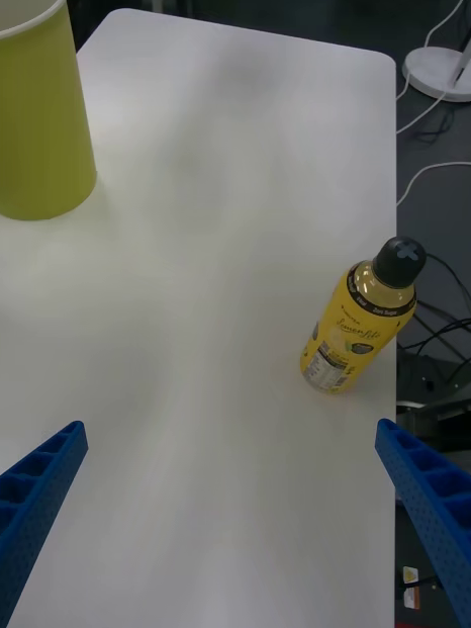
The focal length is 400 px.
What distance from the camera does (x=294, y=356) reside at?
0.454 meters

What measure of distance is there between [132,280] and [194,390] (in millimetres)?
164

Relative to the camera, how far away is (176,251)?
521mm

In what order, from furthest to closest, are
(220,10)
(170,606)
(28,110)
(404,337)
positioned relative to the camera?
(220,10) > (404,337) > (28,110) > (170,606)

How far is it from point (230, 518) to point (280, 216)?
389 millimetres

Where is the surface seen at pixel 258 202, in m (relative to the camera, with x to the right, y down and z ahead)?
(0.033, -0.161, 0.576)

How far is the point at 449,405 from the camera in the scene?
0.697 metres

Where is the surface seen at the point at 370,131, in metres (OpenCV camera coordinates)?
(0.231, -0.311, 0.680)

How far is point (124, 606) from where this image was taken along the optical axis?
32.5 centimetres

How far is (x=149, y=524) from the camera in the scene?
0.357m

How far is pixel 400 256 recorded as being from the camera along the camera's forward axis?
0.880 feet

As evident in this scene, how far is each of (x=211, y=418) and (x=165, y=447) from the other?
5.5cm

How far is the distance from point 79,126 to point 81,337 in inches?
10.16

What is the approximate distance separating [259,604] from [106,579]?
0.432ft

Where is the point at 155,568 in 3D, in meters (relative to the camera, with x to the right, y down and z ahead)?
(-0.070, 0.222, 0.340)

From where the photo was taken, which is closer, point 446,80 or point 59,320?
point 59,320

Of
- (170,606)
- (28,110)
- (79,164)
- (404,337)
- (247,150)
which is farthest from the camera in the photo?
(404,337)

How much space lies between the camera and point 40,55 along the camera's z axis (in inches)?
14.96

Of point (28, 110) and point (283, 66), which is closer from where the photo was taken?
point (28, 110)

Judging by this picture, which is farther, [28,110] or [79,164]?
[79,164]

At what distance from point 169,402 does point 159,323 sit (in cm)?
9.8

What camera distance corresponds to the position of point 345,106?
713 millimetres

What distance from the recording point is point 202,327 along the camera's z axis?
1.528 ft
